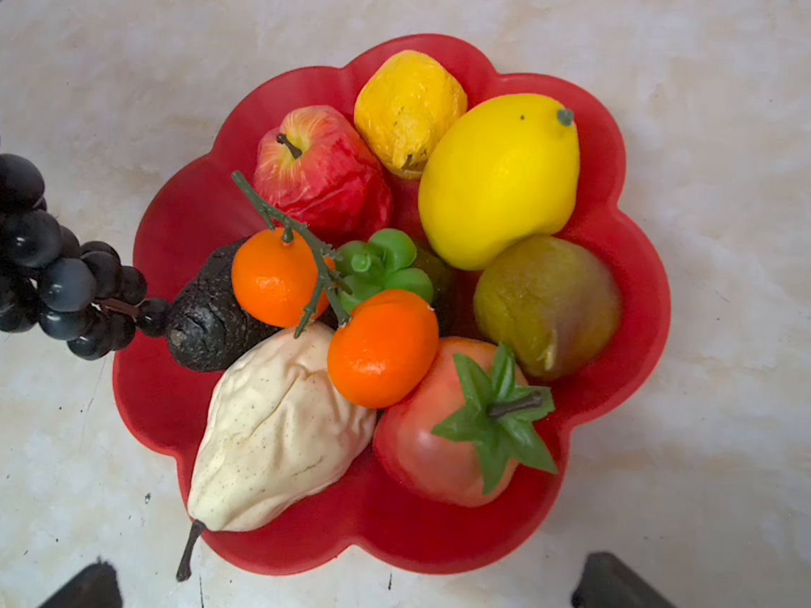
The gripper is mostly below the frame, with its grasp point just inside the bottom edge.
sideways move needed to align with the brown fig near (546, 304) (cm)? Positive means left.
-6.8
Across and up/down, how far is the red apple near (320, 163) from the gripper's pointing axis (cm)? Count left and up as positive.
1.6, 4.7
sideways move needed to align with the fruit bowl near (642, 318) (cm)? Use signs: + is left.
-10.9
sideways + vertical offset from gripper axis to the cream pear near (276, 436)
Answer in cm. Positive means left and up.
3.0, -3.3
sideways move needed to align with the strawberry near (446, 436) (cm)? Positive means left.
-3.1
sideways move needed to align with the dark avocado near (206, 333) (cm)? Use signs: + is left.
6.6
